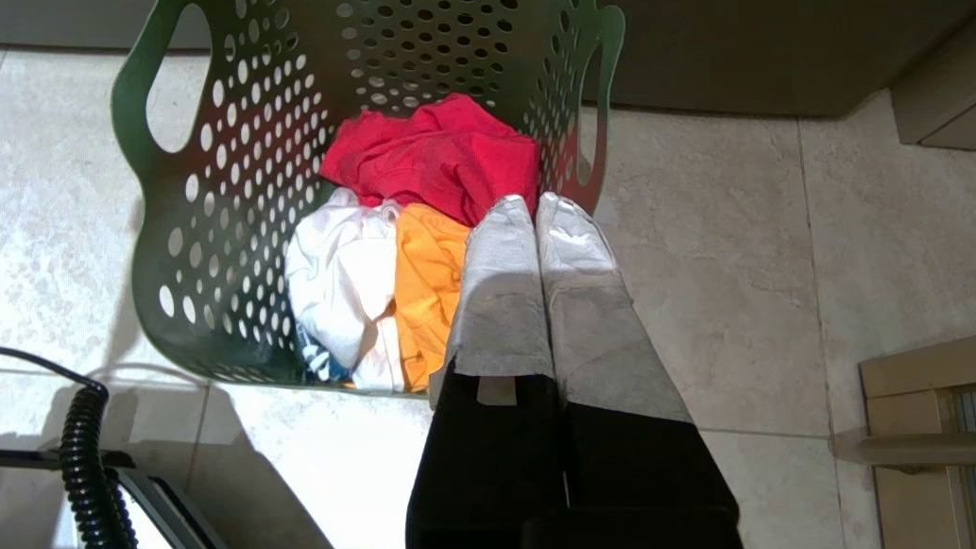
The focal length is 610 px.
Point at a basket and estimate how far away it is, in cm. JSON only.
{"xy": [254, 179], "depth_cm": 51.1}
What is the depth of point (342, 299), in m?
0.540
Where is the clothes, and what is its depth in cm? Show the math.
Location: (415, 218)
Opposite edges: (405, 390), (436, 210)
Apparent size = sqrt((436 - 405)^2 + (390 - 210)^2) = 183 px
Physical size: about 17.0 cm
Distance from the camera = focal length * physical size / apparent size = 610 * 17.0 / 183 = 56.7 cm
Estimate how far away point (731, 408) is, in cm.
64.8
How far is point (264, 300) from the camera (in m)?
0.519
